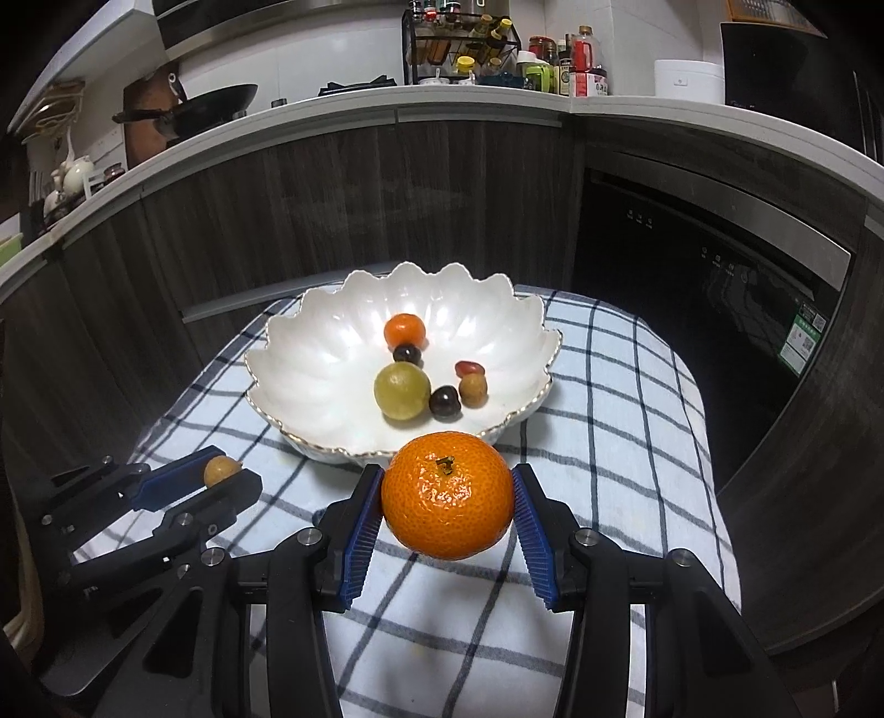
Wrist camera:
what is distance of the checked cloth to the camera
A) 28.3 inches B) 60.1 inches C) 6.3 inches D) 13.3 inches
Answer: C
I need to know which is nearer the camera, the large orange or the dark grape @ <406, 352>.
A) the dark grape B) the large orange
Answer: B
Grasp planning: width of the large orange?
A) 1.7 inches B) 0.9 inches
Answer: A
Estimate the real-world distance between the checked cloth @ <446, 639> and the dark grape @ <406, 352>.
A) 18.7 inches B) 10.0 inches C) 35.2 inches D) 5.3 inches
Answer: B
